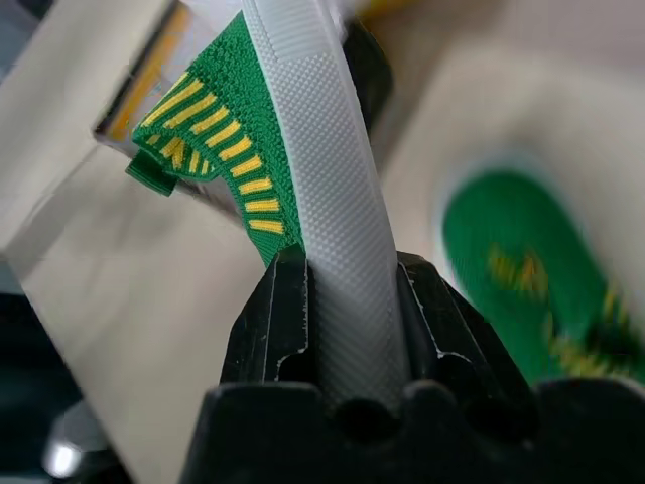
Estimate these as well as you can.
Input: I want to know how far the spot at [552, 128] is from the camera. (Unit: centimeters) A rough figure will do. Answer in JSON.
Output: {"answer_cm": 21}
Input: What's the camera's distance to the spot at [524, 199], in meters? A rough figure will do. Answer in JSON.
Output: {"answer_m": 0.19}
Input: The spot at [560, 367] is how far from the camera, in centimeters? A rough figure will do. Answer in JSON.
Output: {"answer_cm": 16}
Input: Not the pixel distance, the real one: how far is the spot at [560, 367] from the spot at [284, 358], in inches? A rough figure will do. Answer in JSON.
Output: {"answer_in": 6}
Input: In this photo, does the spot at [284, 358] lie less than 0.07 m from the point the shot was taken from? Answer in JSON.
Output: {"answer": true}
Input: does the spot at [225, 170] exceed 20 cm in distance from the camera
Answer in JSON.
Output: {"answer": false}
